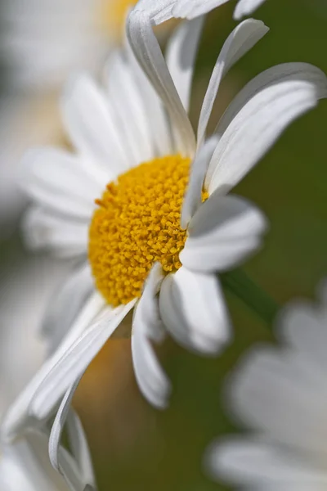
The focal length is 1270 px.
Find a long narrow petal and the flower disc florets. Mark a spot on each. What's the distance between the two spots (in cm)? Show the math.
Long narrow petal: pixel (159, 77), depth ~ 11.8 cm
Flower disc florets: pixel (137, 227), depth ~ 11.6 cm
Gap in the image plane ~ 1.4 cm
Depth gap = 11.8 - 11.6 = 0.2 cm
Total distance = sqrt(gap in the image plane**2 + depth gap**2) = sqrt(1.4**2 + 0.2**2) = 1.4 cm
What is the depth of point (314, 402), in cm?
9.4
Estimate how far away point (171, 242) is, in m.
0.112
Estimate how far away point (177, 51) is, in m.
0.128
